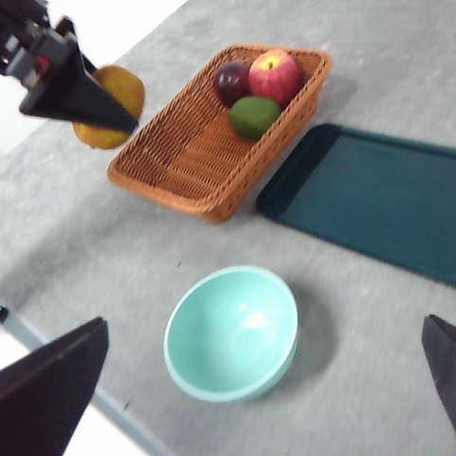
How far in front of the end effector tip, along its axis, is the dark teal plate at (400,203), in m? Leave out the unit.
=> 0.327
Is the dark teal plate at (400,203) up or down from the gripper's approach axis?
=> down
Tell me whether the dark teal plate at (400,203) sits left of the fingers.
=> No
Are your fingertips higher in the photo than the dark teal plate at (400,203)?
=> No
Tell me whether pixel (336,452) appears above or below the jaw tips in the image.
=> Below
